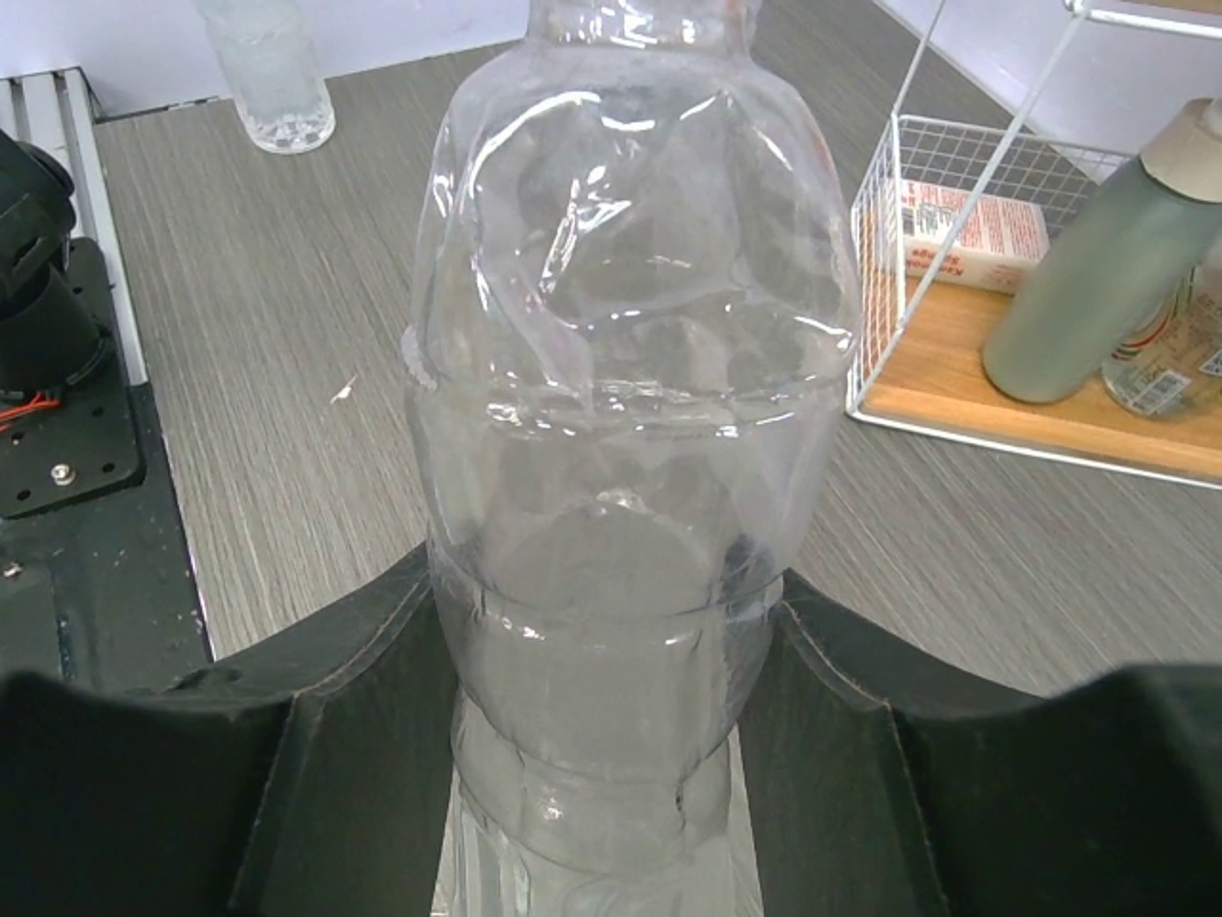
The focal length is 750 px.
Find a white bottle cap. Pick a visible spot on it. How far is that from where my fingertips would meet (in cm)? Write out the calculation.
Where the fingertips would meet: at (599, 548), depth ≈ 14.9 cm
White bottle cap: at (1180, 157), depth ≈ 33.8 cm
Forward = object depth - fingertip depth = 33.8 - 14.9 = 18.9 cm
Right of the fingertips ≈ 26.2 cm
Down from the fingertips ≈ -15.5 cm
Straight-line distance = √(forward² + right² + down²) = √(18.9² + 26.2² + (-15.5)²) = 35.8 cm
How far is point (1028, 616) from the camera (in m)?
0.390
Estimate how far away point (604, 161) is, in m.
0.078
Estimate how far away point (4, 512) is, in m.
0.374
